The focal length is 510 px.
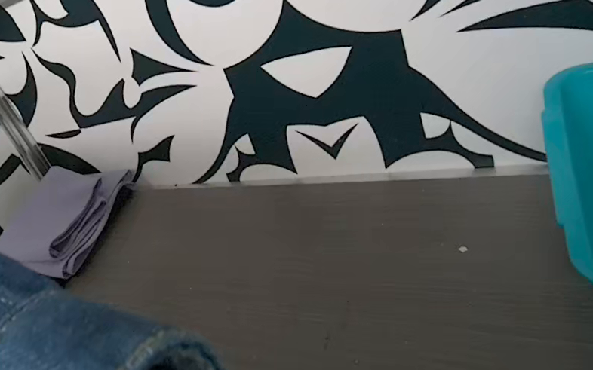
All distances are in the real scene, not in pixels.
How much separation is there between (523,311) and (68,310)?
1.722 ft

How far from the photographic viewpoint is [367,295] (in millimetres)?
615

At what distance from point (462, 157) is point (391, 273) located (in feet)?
0.628

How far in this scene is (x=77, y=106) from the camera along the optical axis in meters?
0.850

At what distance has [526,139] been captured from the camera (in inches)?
27.57

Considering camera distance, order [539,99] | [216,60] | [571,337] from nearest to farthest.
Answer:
[571,337] → [539,99] → [216,60]

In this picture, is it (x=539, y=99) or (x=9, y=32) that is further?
(x=9, y=32)

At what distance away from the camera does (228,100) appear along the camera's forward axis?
76.9 centimetres

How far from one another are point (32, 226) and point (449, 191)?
624mm

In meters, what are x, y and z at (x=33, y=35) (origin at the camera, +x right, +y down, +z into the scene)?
(-0.435, -0.239, 0.763)

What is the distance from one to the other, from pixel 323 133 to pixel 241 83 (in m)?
0.133

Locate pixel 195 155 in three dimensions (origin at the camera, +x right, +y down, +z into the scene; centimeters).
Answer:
(-17.3, -4.6, 85.6)

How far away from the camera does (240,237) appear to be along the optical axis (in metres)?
0.733

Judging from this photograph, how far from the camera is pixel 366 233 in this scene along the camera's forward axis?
68.1cm

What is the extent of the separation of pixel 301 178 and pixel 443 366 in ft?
1.147

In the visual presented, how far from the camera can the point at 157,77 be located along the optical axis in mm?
770

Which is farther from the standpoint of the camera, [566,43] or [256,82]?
[256,82]

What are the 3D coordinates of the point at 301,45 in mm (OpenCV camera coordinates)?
(1, -169, 686)

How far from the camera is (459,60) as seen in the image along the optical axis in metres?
0.658

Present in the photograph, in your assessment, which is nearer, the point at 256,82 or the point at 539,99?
the point at 539,99

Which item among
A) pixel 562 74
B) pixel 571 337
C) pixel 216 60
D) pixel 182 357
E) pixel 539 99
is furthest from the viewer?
pixel 216 60

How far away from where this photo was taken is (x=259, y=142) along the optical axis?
2.634 ft

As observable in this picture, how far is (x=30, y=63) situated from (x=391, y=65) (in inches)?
23.13
